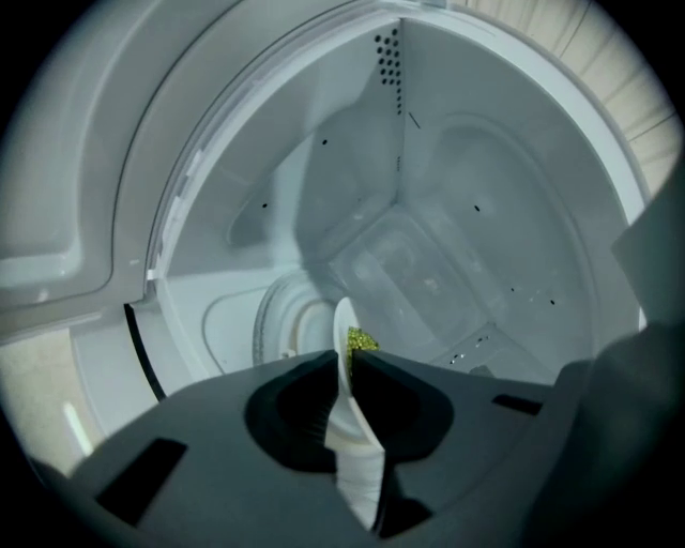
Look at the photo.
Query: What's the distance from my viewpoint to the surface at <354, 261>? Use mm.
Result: The surface at <354, 261> sits about 267 millimetres away.
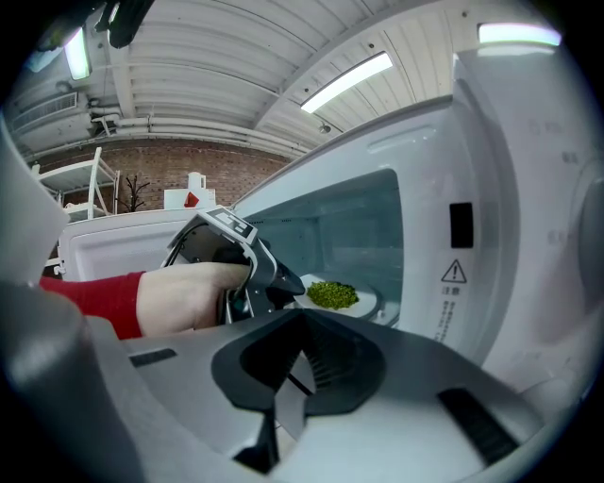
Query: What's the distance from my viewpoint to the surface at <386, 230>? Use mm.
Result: The surface at <386, 230> sits about 297 millimetres away.
